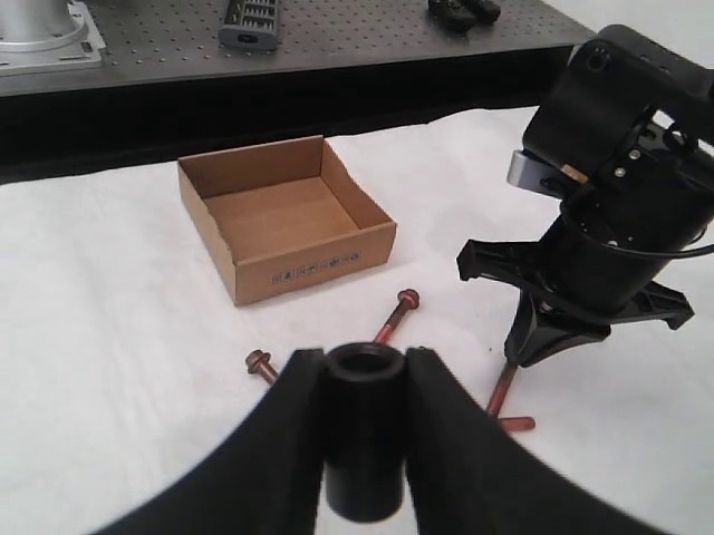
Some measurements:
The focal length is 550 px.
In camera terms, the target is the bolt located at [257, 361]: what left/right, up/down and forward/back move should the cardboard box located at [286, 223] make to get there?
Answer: 3mm left / 105mm down / 133mm back
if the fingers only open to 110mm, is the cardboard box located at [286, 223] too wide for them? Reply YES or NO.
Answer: YES
